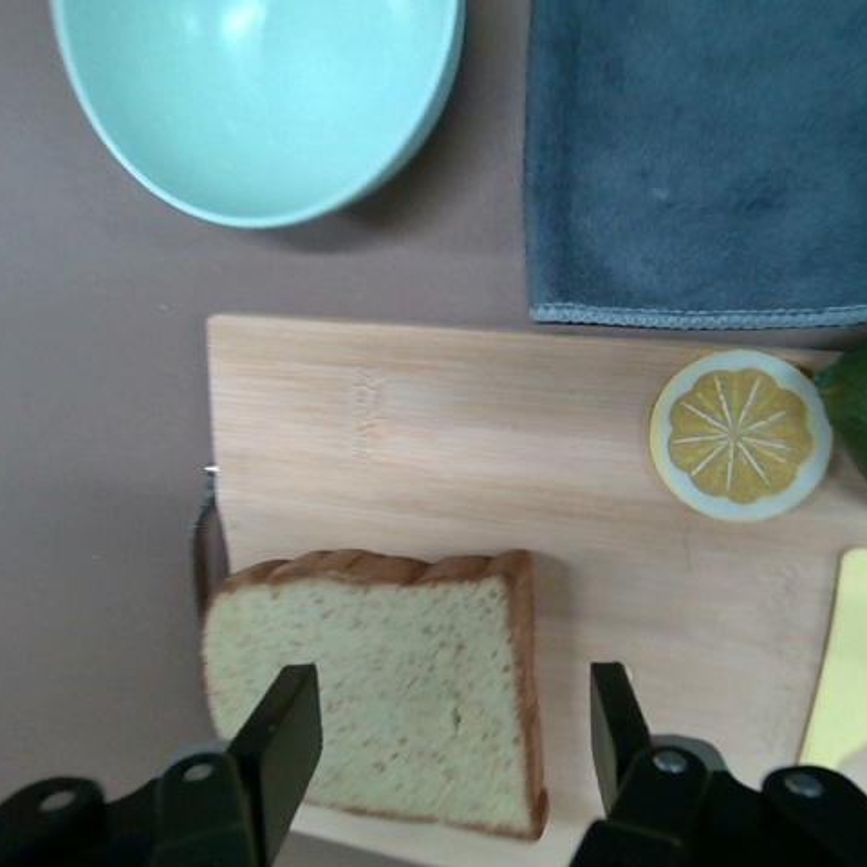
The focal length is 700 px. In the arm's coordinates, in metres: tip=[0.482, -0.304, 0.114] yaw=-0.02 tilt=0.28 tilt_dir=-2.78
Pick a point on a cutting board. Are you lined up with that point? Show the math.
Cutting board: at (430, 443)
Spot straight below the gripper: (540, 537)
Error right in the image ≈ -0.042 m
Error up in the image ≈ 0.034 m
Image right, in the arm's axes = (cos(yaw), sin(yaw)) = (cos(-0.02), sin(-0.02)) = (1.000, -0.020)
Image up, in the arm's axes = (-sin(yaw), cos(yaw)) = (0.020, 1.000)
Move = error right × image right + error up × image up = -0.042 × (1.000, -0.020) + 0.034 × (0.020, 1.000) = (-0.041, 0.035) m
New position = tip + move = (0.482, -0.304) + (-0.041, 0.035) = (0.441, -0.269) m
Length of the move = √((-0.041)² + 0.035²) = 0.054 m
Lined up (within 0.02 m)? 0.054 ≥ 0.02, so no
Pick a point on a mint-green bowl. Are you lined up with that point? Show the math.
Mint-green bowl: at (257, 112)
Spot straight below the gripper: (540, 537)
Error right in the image ≈ -0.102 m
Error up in the image ≈ 0.154 m
Image right, in the arm's axes = (cos(yaw), sin(yaw)) = (cos(-0.02), sin(-0.02)) = (1.000, -0.020)
Image up, in the arm's axes = (-sin(yaw), cos(yaw)) = (0.020, 1.000)
Move = error right × image right + error up × image up = -0.102 × (1.000, -0.020) + 0.154 × (0.020, 1.000) = (-0.099, 0.156) m
New position = tip + move = (0.482, -0.304) + (-0.099, 0.156) = (0.383, -0.148) m
Length of the move = √((-0.099)² + 0.156²) = 0.185 m
Lined up (within 0.02 m)? 0.185 ≥ 0.02, so no
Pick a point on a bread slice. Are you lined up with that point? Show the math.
Bread slice: at (418, 645)
Spot straight below the gripper: (540, 537)
Error right in the image ≈ -0.044 m
Error up in the image ≈ -0.042 m
Image right, in the arm's axes = (cos(yaw), sin(yaw)) = (cos(-0.02), sin(-0.02)) = (1.000, -0.020)
Image up, in the arm's axes = (-sin(yaw), cos(yaw)) = (0.020, 1.000)
Move = error right × image right + error up × image up = -0.044 × (1.000, -0.020) + (-0.042) × (0.020, 1.000) = (-0.045, -0.041) m
New position = tip + move = (0.482, -0.304) + (-0.045, -0.041) = (0.437, -0.345) m
Length of the move = √((-0.045)² + (-0.041)²) = 0.061 m
Lined up (within 0.02 m)? 0.061 ≥ 0.02, so no
